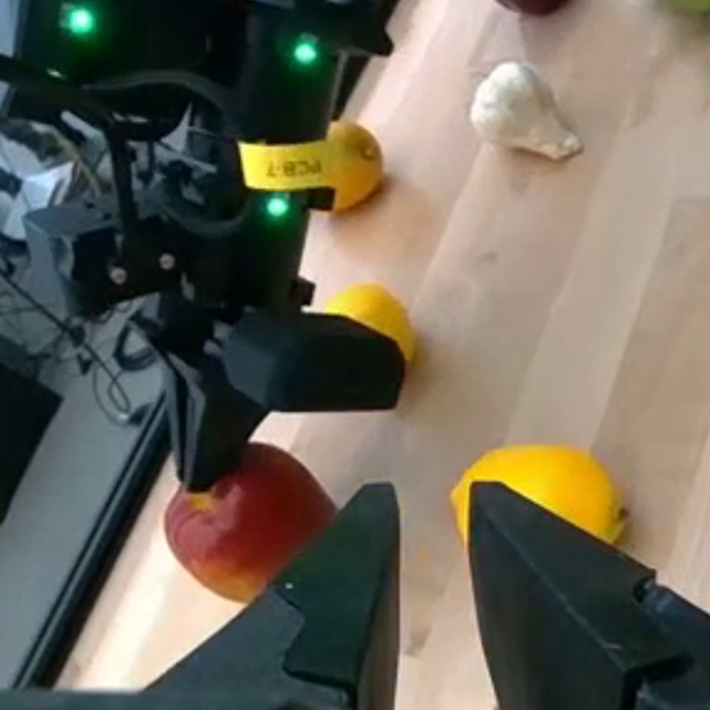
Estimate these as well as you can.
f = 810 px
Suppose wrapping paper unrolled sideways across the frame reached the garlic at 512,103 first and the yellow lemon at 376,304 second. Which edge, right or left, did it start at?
right
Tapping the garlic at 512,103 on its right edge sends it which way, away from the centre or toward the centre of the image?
toward the centre
